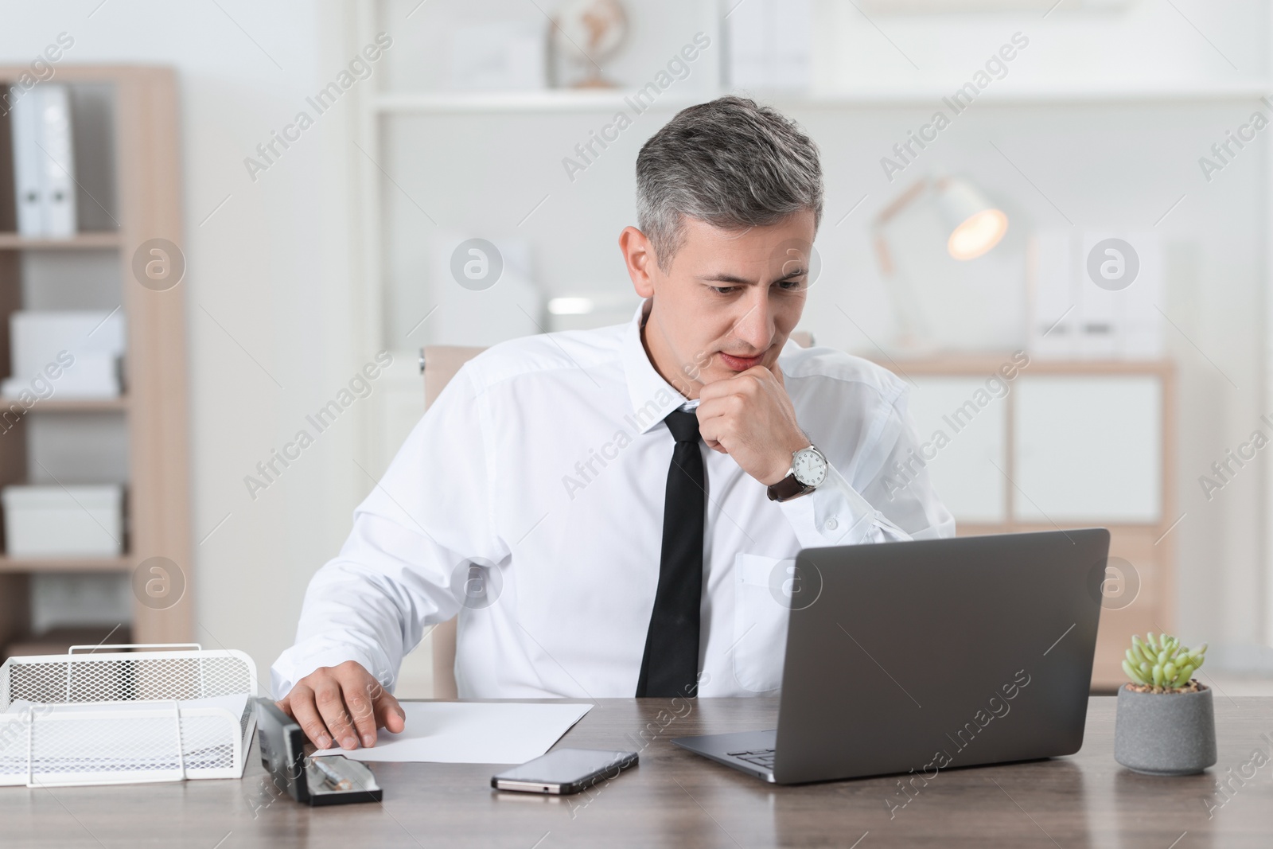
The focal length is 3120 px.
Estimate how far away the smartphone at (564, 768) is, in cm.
324.2
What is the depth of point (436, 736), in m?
3.68
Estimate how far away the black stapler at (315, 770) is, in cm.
317.9
